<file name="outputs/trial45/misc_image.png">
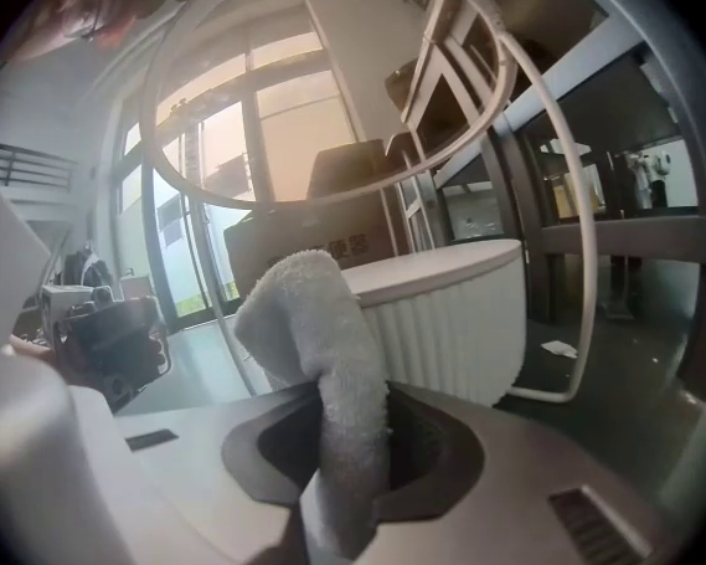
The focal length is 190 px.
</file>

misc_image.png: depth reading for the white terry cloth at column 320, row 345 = 81 millimeters
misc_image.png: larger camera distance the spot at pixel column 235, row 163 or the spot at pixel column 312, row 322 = The spot at pixel column 235, row 163
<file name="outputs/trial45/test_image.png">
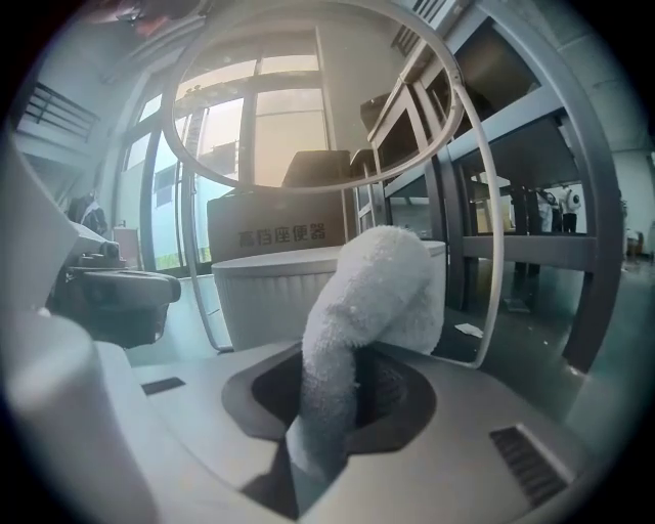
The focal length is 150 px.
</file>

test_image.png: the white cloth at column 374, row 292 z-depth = 71 millimeters
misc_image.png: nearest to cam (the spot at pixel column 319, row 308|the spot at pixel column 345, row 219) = The spot at pixel column 319, row 308
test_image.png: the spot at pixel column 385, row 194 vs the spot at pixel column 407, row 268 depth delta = 627 millimeters
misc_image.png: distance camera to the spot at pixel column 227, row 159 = 1606 millimeters
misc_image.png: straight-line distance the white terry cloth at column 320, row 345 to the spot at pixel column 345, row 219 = 679 millimeters
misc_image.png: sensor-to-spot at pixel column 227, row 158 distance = 1604 millimeters
